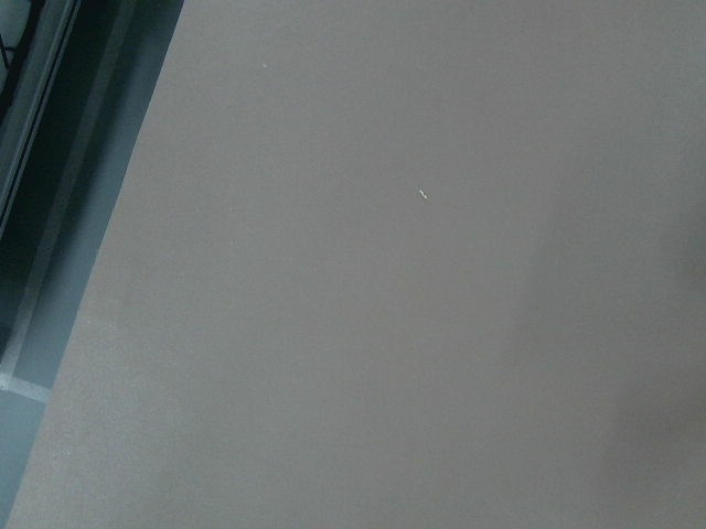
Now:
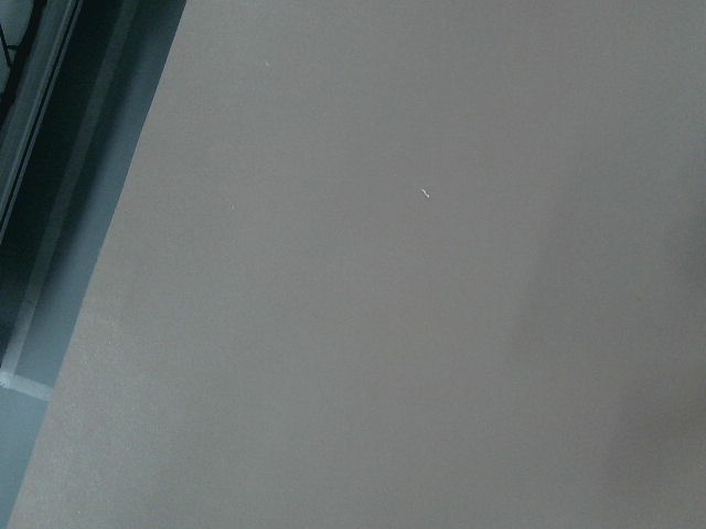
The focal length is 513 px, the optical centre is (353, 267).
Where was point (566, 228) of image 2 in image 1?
[564, 229]
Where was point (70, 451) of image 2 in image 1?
[68, 452]
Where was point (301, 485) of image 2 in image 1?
[300, 486]
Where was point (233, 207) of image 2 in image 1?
[231, 208]
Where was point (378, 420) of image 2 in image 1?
[377, 421]
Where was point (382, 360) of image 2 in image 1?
[380, 362]
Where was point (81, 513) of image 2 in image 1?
[79, 514]
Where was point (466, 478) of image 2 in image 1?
[464, 480]
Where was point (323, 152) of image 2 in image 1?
[321, 153]
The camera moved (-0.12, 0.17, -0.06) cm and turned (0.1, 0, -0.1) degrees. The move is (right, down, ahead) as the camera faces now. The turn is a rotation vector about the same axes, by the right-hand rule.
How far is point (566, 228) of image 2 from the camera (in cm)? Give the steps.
Match in image 1: (564, 229)
Lens distortion: small
With the camera's turn undone = (564, 229) rotated by (-0.1, 0, 0.1) degrees = (564, 230)
Parallax in x = 564 - 566 = -2 px, too small to triangulate
Estimated depth ~ 34.8 cm
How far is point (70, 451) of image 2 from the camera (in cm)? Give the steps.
Match in image 1: (68, 452)
Lens distortion: small
With the camera's turn undone = (68, 452) rotated by (-0.1, 0, 0.1) degrees = (67, 453)
Parallax in x = 67 - 70 = -3 px, too small to triangulate
Estimated depth ~ 34.7 cm
